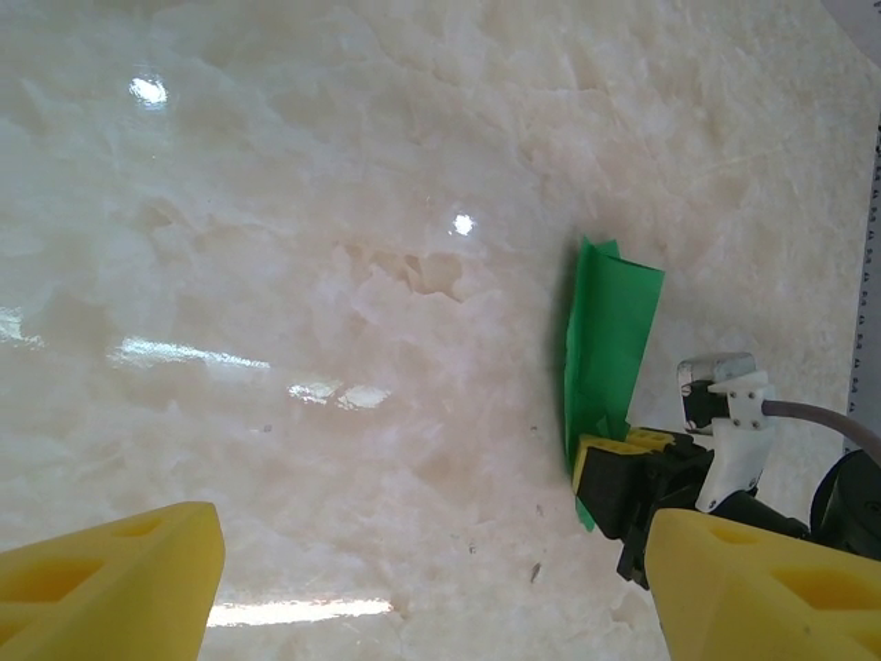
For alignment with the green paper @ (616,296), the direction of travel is right.
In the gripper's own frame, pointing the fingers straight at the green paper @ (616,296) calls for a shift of 12 centimeters right and 7 centimeters down.
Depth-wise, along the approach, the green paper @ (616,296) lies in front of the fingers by 28 centimeters.
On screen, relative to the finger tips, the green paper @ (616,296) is higher.
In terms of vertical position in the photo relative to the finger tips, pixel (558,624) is further down.
